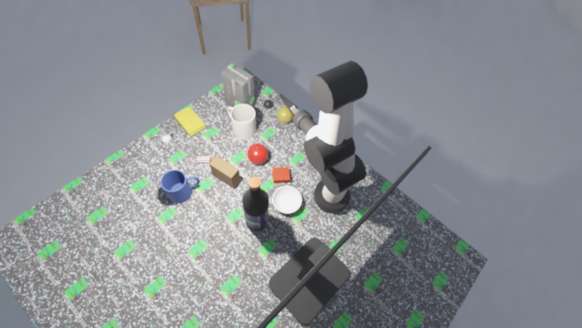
Looking at this photo, what's the depth of the bottle near (255, 205)?
[a] 38.3 centimetres
[b] 83.3 centimetres
b

In the actual world, the block near (280, 175) is how far from the bottle near (255, 205)?
[a] 56.7 centimetres
[b] 27.3 centimetres
[c] 118.0 centimetres
b

Estimate, in the real 3D scene, the distance from the mug near (243, 116) to the box near (238, 86).
[a] 25.4 centimetres
[b] 12.7 centimetres
[c] 50.9 centimetres
[d] 6.3 centimetres
b

need distance the surface at (265, 198) to the surface at (63, 137)
[a] 125.6 centimetres
[b] 193.8 centimetres
b

What is the distance between the camera and the surface at (306, 107)?
[a] 352.3 centimetres
[b] 237.0 centimetres
b

Report the depth value at the box near (238, 86).
[a] 51.7 centimetres
[b] 75.6 centimetres
[c] 110.5 centimetres
c

